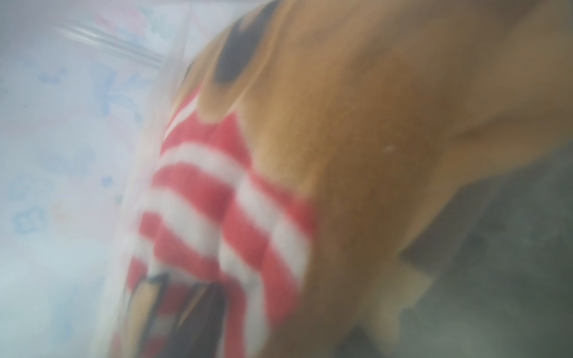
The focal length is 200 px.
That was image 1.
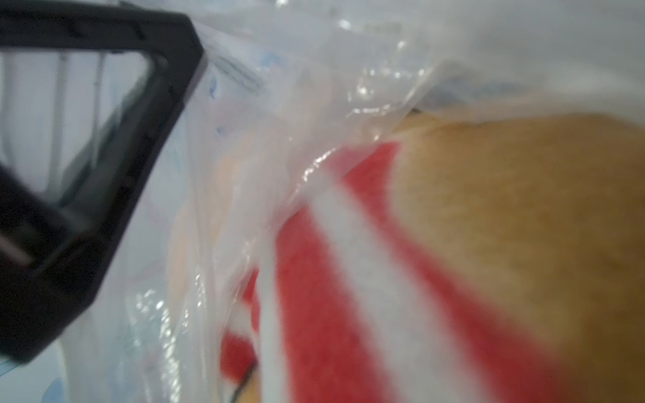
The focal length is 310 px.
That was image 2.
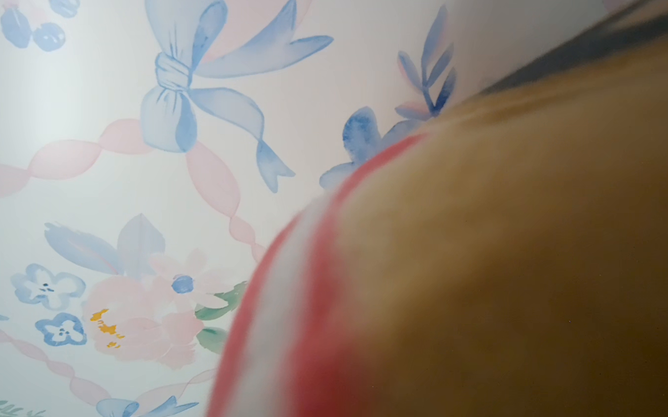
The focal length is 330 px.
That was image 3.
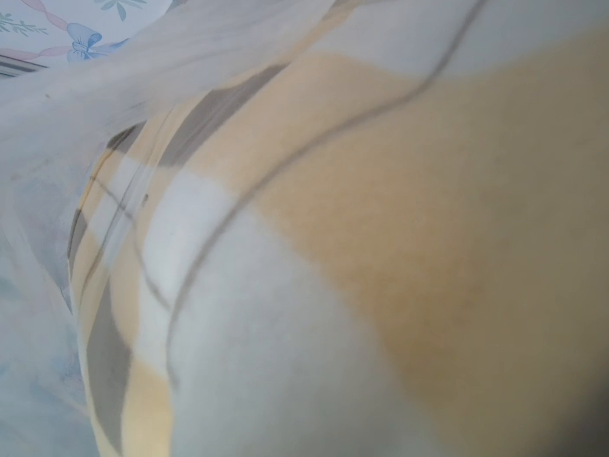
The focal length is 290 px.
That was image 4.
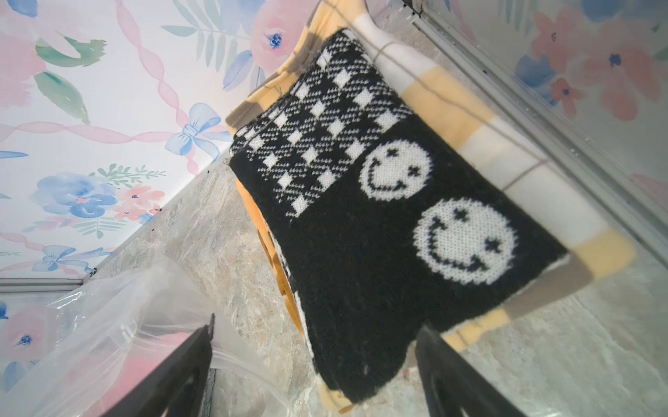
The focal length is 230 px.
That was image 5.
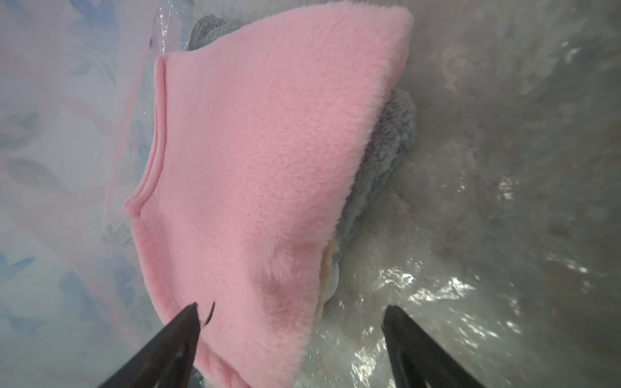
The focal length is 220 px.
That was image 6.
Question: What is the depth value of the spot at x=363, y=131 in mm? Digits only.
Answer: 87

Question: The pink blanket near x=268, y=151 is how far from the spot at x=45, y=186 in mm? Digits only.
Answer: 574

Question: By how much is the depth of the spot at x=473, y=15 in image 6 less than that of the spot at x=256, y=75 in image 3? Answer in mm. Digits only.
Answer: 172

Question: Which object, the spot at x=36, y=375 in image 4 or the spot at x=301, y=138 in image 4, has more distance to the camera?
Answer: spot at x=36, y=375 in image 4

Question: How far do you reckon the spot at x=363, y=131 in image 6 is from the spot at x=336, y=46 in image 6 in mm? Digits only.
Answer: 41

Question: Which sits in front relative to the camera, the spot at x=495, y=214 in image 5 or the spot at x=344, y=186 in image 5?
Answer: spot at x=495, y=214 in image 5

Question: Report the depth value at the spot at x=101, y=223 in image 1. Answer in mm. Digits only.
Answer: 550

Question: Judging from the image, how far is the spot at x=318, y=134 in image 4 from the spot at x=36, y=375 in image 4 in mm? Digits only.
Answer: 846

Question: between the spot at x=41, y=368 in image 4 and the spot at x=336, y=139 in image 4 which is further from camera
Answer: spot at x=41, y=368 in image 4

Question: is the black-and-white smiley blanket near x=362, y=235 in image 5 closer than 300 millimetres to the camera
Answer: yes

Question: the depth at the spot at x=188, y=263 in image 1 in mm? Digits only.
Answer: 88

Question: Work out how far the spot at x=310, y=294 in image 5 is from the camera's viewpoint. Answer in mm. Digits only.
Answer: 231

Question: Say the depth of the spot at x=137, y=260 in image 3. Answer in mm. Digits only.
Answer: 364

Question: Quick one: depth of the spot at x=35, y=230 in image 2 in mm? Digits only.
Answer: 67

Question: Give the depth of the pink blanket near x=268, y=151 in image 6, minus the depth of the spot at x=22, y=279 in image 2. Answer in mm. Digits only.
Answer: 51

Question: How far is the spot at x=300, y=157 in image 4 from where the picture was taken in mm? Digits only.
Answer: 63

